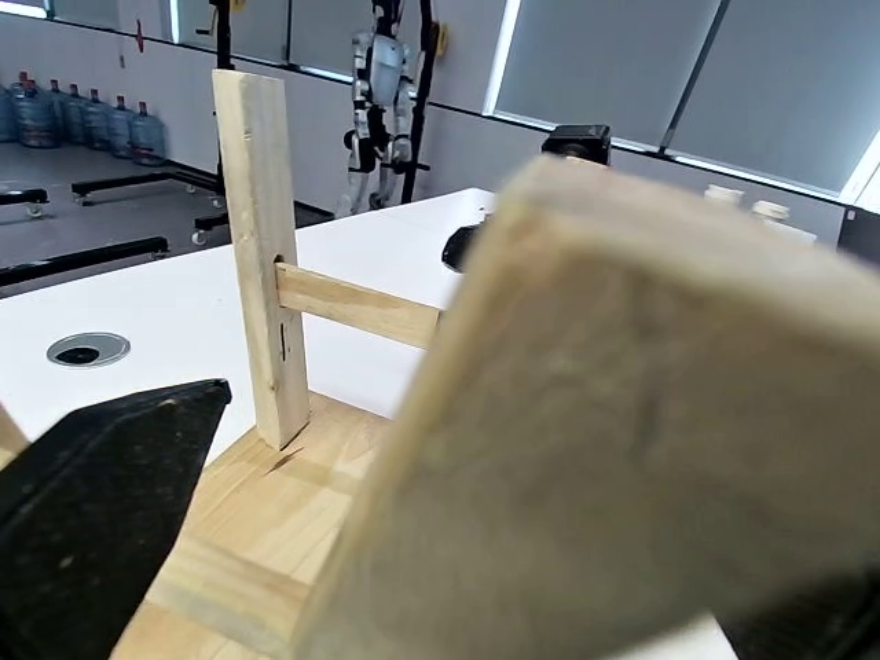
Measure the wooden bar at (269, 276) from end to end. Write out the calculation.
Physical size ≈ 21.4 cm
Edges: (247, 74), (288, 443)
Size in the image = √((288 − 247)² + (443 − 74)²) = 371 px
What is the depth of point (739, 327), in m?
0.06
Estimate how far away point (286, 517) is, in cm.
24.7
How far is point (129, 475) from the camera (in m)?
0.06
